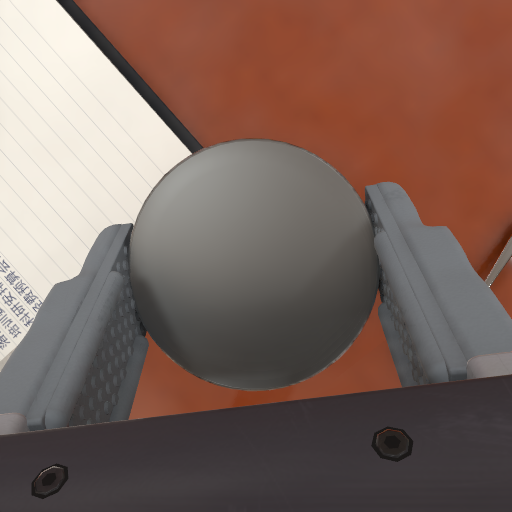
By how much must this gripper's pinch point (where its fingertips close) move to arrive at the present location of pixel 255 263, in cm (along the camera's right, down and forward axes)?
(0.0, 0.6, -1.9)

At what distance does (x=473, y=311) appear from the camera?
0.089 m

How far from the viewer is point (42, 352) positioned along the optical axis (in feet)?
0.330

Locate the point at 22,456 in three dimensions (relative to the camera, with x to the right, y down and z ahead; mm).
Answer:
(-32, 27, 67)

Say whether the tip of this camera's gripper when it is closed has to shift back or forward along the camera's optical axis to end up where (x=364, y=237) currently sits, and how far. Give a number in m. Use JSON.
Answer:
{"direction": "back", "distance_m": 0.022}

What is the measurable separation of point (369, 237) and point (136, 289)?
2.59 inches

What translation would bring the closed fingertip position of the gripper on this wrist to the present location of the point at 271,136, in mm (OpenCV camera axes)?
(9, -64, 126)

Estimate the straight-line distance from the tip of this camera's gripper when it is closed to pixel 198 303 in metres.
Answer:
0.029

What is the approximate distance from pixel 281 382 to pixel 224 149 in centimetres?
6.6

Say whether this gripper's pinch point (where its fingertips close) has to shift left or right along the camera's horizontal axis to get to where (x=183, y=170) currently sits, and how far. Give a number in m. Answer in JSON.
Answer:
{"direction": "left", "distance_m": 0.019}

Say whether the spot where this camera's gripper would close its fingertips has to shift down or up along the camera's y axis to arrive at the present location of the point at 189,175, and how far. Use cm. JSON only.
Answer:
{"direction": "up", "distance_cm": 1.8}

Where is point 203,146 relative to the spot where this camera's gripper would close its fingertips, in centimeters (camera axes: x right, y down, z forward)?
(-3.0, -5.9, 12.9)

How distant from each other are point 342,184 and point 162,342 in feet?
0.217

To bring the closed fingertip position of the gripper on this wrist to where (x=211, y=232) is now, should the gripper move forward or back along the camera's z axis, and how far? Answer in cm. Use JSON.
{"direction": "back", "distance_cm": 1.8}

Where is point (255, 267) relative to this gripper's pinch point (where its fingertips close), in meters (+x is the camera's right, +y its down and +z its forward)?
(0.000, 0.007, -0.019)

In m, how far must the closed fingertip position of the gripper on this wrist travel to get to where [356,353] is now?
0.151

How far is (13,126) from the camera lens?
11.00 inches

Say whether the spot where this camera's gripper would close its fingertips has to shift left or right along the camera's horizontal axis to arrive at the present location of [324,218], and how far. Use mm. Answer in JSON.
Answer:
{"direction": "right", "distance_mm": 19}

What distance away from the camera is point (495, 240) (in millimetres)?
271

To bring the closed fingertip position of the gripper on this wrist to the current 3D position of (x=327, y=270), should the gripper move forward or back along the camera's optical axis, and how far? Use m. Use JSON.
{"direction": "back", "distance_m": 0.021}
